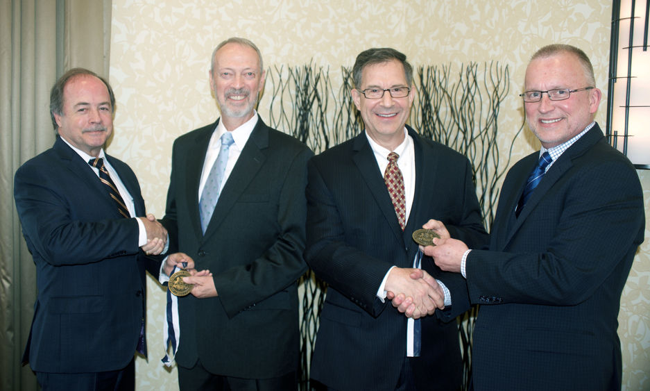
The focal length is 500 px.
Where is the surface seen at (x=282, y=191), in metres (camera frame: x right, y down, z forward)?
(-0.20, -0.02, 2.35)

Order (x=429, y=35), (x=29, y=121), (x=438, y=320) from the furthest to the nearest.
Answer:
(x=429, y=35) → (x=29, y=121) → (x=438, y=320)

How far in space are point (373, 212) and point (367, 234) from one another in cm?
10

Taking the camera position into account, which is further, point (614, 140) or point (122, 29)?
point (122, 29)

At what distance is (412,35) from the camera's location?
3955mm

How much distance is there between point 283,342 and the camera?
232 cm

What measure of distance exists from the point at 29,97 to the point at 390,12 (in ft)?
8.41

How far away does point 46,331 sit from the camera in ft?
7.23

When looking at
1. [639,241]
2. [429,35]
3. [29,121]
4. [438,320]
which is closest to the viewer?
[639,241]

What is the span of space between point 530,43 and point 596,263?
185 centimetres

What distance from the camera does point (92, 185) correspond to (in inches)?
92.0

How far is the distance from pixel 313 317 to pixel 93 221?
67.6 inches

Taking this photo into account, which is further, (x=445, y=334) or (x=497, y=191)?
(x=497, y=191)

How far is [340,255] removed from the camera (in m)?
2.13

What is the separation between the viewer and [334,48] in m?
3.73

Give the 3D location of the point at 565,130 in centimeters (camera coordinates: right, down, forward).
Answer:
(93, -25, 194)

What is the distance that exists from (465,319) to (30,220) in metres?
2.62

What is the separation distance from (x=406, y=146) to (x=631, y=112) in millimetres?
1113

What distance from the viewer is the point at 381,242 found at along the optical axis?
85.6 inches

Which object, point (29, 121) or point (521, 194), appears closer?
point (521, 194)

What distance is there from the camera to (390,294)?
6.68 ft

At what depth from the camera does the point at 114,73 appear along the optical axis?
3154mm

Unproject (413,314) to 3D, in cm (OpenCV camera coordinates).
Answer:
(36, 48, 204)
